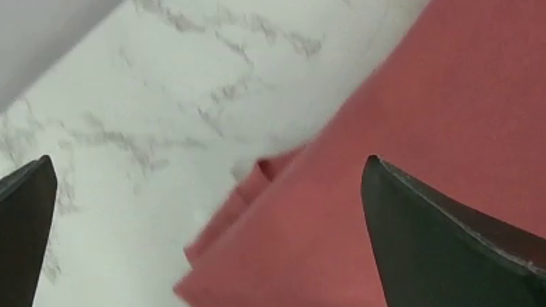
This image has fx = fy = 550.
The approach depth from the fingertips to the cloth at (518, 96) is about 8.1 cm.
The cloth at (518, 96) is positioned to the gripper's right.
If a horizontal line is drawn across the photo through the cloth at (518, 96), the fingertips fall below it.
